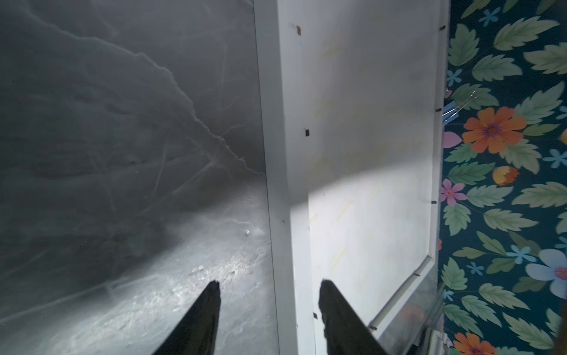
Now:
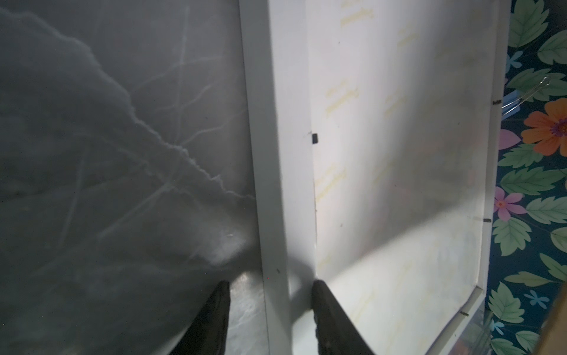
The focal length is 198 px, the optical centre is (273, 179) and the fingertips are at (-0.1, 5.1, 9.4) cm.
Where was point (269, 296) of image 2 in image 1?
[275, 245]
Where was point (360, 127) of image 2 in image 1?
[334, 126]
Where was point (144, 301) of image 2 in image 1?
[198, 239]
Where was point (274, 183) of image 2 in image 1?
[281, 161]
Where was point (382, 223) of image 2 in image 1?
[352, 196]
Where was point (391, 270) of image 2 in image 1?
[358, 235]
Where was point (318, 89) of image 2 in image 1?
[308, 101]
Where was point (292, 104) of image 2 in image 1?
[293, 111]
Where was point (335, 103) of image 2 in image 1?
[320, 109]
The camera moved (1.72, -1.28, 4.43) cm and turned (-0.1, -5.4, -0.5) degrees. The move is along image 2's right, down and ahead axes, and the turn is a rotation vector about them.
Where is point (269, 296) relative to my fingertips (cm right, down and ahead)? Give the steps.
In image 1: (275, 245)
Lens distortion: small
Corrected for the turn = (275, 245) rotated by (0.1, 5.4, 0.5) degrees = (293, 245)
Disparity in y = 245 − 296 = -51 px
Pixels from centre = 245 − 179 = 66 px
Depth = (focal length × move down − pixels from centre × move ahead) ÷ disparity = (198 × (-1.28) − 66 × 4.43) ÷ (-51) = (-253.44 − 292.38) ÷ (-51) = -545.82 ÷ (-51) = 10.7 cm
Right of the camera ≈ -0.2 cm
Down from the camera ≈ 5.9 cm
Offset = (right, down, depth) − fingertips = (-0.2, 5.9, 10.7) − (-0.1, 5.1, 9.4) = (-0.1, 0.8, 1.3) cm
Is that point where the fingertips would close? maybe
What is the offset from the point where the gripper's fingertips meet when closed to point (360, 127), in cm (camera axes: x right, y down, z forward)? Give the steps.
In image 1: (334, 126)
Lens distortion: small
Corrected for the turn = (334, 126) rotated by (0.1, 5.4, 0.5) degrees = (356, 124)
Disparity in x = 356 − 360 = -4 px, too small to triangulate
Estimated depth ≈ 10.3 cm
Right of the camera = (x − centre x) × depth ÷ focal length = (360 − 273) × 10.3 ÷ 198 = 4.5 cm
Down from the camera = (y − centre y) × depth ÷ focal length = (127 − 179) × 10.3 ÷ 198 = -2.7 cm
Offset = (right, down, depth) − fingertips = (4.5, -2.7, 10.3) − (-0.1, 5.1, 9.4) = (4.6, -7.8, 0.9) cm
Is that point where the fingertips would close? no
